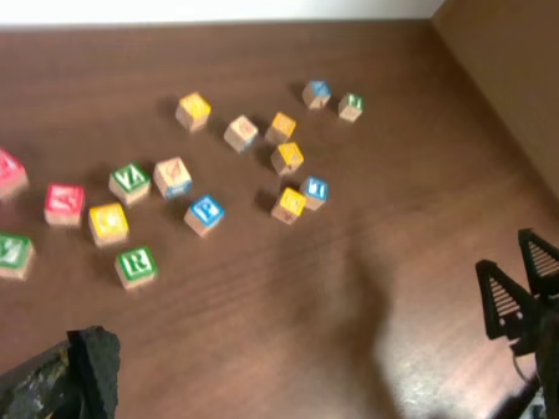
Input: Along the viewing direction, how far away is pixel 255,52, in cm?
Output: Approx. 69.1 cm
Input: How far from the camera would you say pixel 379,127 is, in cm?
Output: Approx. 73.4 cm
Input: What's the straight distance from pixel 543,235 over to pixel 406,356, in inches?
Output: Approx. 19.0 in
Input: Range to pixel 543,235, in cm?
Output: Approx. 79.6 cm
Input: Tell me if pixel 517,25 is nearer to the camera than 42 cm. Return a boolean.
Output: False
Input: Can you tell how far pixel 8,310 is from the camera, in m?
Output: Approx. 0.391 m
